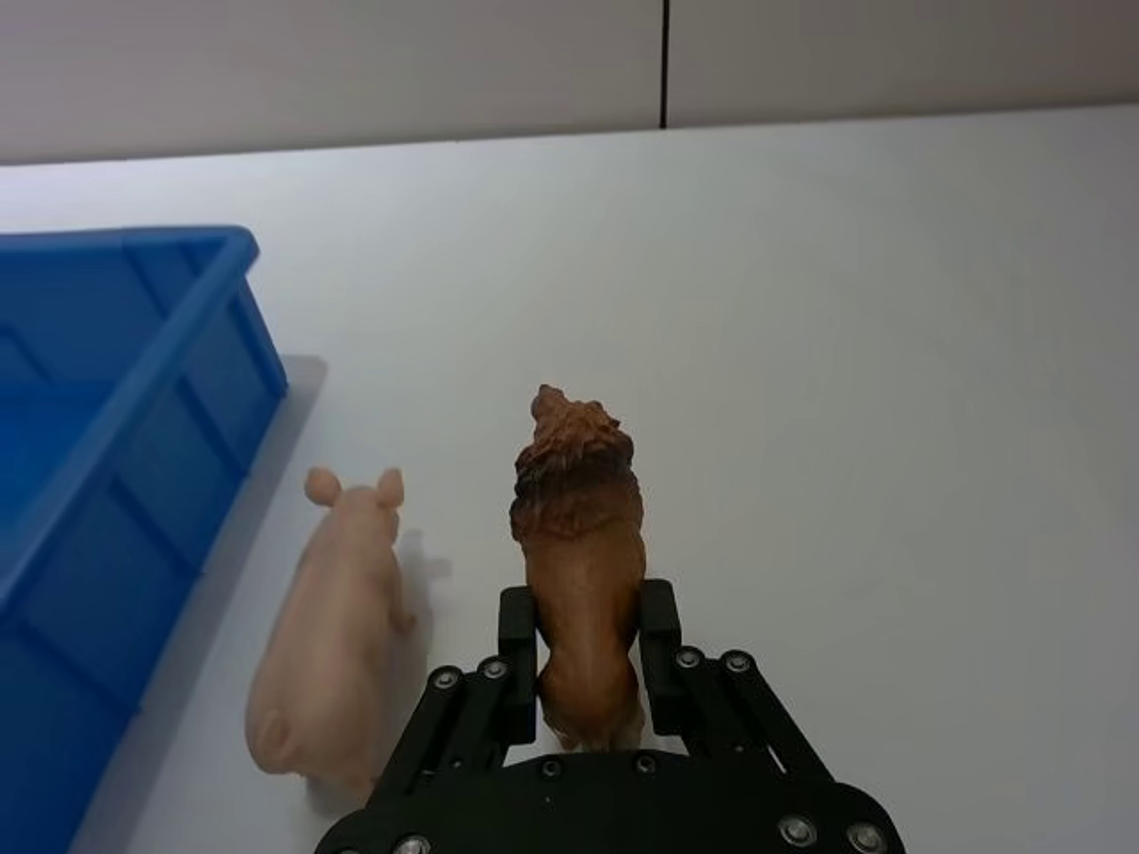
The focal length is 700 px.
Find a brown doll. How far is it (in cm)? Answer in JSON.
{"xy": [573, 516], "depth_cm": 16.3}
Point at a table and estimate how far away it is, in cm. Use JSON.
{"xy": [855, 356], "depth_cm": 31.3}
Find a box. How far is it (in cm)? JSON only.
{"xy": [125, 267], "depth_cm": 28.2}
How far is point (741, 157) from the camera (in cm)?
44.0
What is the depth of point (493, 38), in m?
0.46
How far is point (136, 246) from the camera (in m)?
0.28
